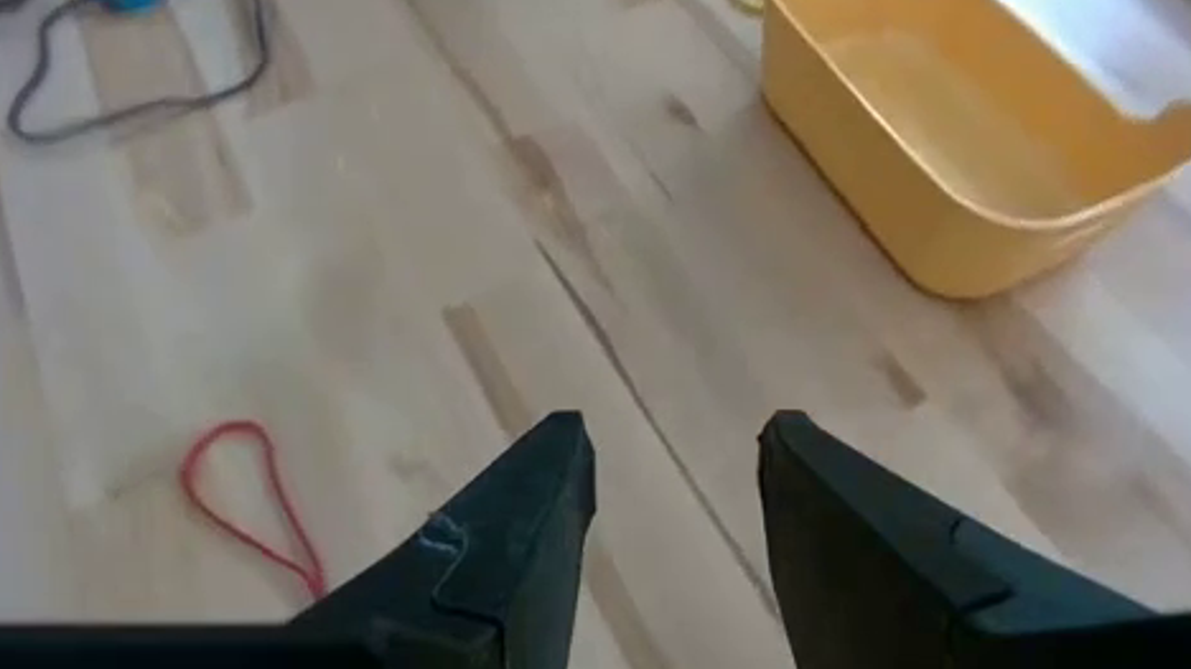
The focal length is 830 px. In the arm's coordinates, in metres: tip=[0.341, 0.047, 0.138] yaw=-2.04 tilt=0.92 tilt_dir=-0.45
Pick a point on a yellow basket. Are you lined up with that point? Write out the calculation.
Yellow basket: at (988, 164)
Where the gripper would land if lowered straight down: (656, 656)
Error right in the image ≈ 0.139 m
Error up in the image ≈ 0.185 m
Image right, in the arm's axes = (cos(yaw), sin(yaw)) = (cos(-2.04), sin(-2.04)) = (-0.452, -0.892)
Image up, in the arm's axes = (-sin(yaw), cos(yaw)) = (0.892, -0.452)
Move = error right × image right + error up × image up = 0.139 × (-0.452, -0.892) + 0.185 × (0.892, -0.452) = (0.102, -0.208) m
New position = tip + move = (0.341, 0.047) + (0.102, -0.208) = (0.443, -0.161) m
Length of the move = √(0.102² + (-0.208)²) = 0.232 m
Lined up (within 0.02 m)? 0.232 ≥ 0.02, so no
